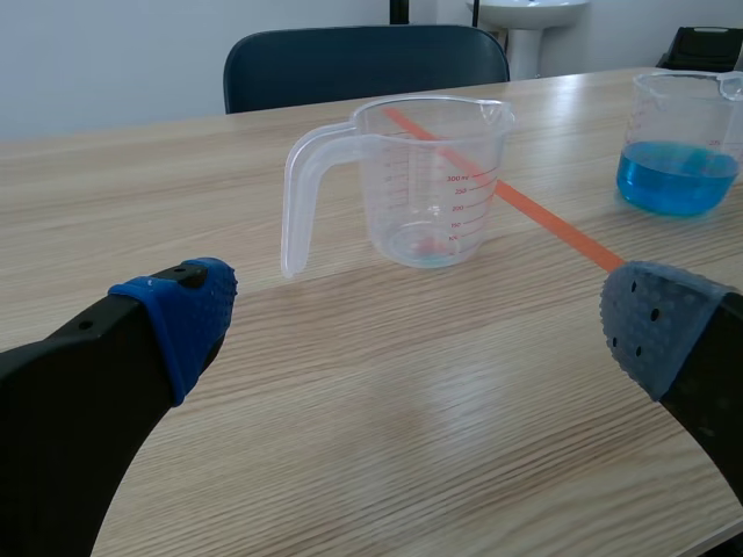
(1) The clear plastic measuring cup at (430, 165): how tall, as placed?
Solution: 3.4 inches
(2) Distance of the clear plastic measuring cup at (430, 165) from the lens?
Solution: 9.3 inches
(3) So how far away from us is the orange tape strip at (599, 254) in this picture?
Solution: 11.9 inches
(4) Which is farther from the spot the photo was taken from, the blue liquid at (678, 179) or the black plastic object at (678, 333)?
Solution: the blue liquid
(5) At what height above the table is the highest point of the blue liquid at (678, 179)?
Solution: 2.0 inches
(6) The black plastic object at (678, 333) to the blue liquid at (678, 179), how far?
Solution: 12.1 inches
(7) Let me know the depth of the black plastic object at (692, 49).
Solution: 83.0 inches
